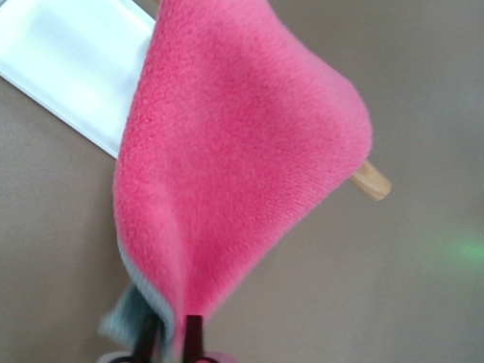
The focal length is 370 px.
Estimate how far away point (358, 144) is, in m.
0.162
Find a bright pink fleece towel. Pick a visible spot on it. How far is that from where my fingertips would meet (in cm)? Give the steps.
Where the fingertips would meet: at (174, 336), depth ≈ 16.4 cm
Bright pink fleece towel: at (245, 130), depth ≈ 15.6 cm
Forward = object depth − fingertip depth = 15.6 − 16.4 = -0.8 cm
Right of the fingertips ≈ 3.0 cm
Down from the fingertips ≈ -9.0 cm
Distance = √(forward² + right² + down²) = √((-0.8)² + 3.0² + (-9.0)²) = 9.5 cm
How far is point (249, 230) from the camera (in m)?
0.167
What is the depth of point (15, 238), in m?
0.232
